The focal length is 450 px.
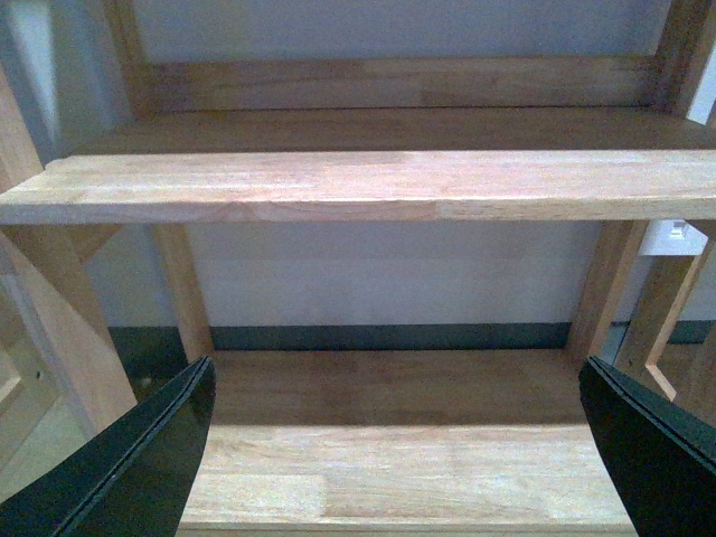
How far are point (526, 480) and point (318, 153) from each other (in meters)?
0.47

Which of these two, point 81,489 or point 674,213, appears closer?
point 81,489

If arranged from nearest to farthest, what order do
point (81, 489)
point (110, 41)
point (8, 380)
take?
point (81, 489), point (110, 41), point (8, 380)

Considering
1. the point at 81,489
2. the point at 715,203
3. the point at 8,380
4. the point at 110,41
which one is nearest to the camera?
the point at 81,489

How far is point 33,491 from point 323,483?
55.4cm

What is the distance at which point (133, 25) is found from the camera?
0.51m

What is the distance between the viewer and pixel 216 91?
0.53 m

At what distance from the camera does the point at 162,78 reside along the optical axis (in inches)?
20.71

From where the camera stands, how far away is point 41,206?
0.31m

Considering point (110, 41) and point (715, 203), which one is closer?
point (715, 203)

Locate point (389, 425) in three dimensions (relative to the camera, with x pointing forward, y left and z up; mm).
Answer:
(633, -45, -217)

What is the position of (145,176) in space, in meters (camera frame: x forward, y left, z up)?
(0.348, 0.167, 0.077)

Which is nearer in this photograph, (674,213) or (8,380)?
(674,213)

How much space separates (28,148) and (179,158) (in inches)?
4.32

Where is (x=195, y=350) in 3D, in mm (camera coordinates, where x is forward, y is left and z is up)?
(720, 264, -125)

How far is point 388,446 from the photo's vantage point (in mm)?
606

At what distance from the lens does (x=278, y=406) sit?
0.67 meters

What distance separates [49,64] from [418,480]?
64.5 cm

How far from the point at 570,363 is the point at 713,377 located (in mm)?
289

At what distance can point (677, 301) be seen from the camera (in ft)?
2.08

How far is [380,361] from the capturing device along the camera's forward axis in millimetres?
738

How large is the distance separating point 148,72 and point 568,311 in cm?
69.7

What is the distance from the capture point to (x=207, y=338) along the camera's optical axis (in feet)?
2.46
